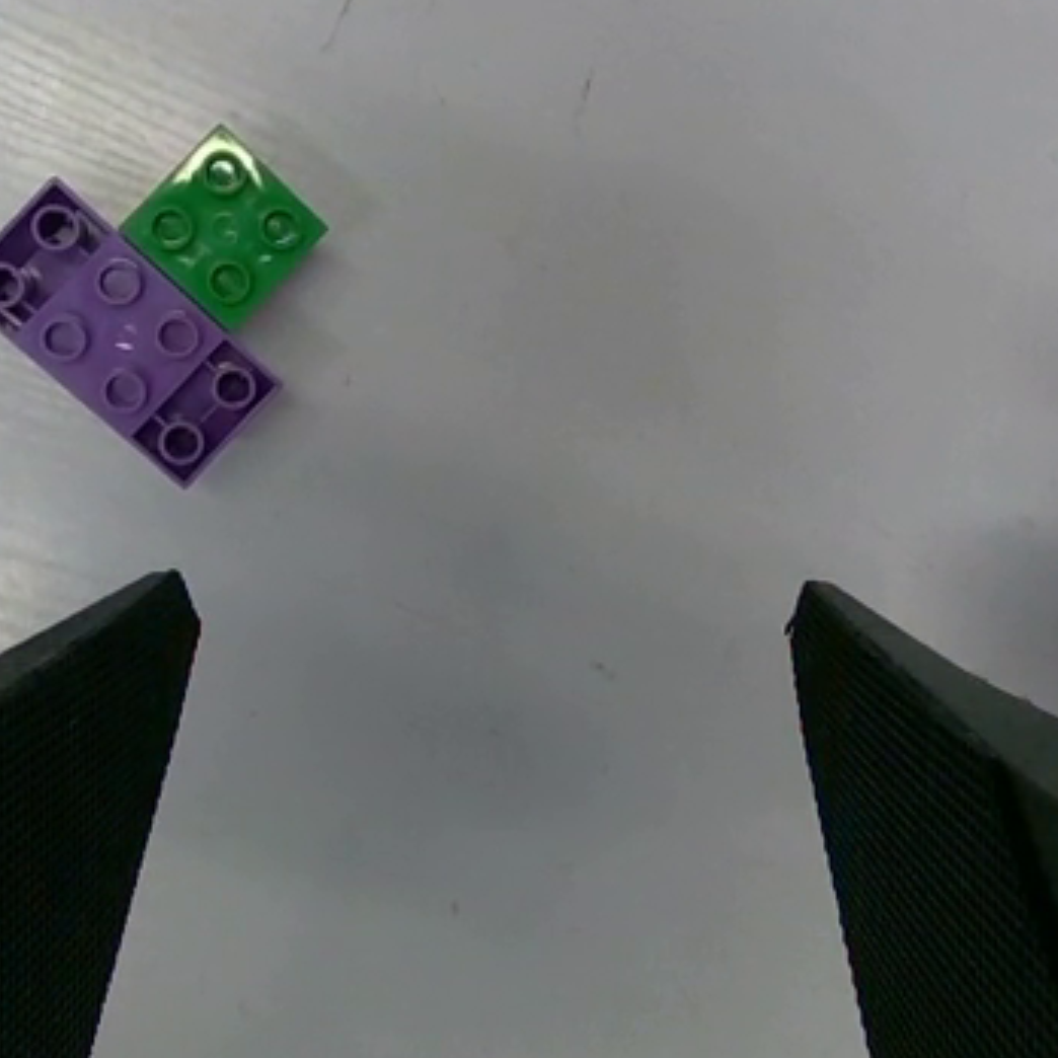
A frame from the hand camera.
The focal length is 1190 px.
Query: If a tool sweeps the purple lego at pixel [62, 284] rightward in the camera image, does the purple lego at pixel [62, 284] get closer to the green lego at pixel [223, 229]?
Result: Yes.
Query: If the purple lego at pixel [62, 284] and the green lego at pixel [223, 229] got mixed up and traded places, where would the purple lego at pixel [62, 284] sit relative to the green lego at pixel [223, 229] afterward, left or right?
Result: Right.
